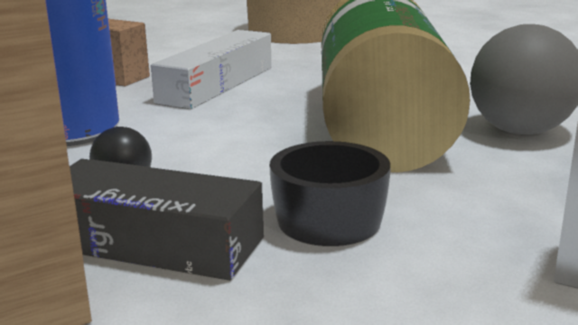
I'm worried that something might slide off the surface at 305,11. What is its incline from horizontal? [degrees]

88°.

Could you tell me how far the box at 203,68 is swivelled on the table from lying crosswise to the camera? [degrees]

63°.

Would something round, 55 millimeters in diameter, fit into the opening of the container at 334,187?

Nope.

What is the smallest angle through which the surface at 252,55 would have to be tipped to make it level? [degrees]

90°.

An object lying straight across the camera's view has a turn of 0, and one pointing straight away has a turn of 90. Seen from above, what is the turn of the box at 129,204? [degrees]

19°.

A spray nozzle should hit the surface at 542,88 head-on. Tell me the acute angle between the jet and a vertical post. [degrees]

81°.

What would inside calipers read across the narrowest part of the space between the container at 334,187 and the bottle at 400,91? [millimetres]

25 millimeters.

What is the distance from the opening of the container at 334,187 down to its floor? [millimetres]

22 millimeters.

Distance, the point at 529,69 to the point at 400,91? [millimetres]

71 millimeters.

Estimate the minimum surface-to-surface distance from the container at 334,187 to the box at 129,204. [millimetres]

6 millimeters.

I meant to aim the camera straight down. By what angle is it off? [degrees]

67°.

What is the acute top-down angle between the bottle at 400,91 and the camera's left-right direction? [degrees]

88°.

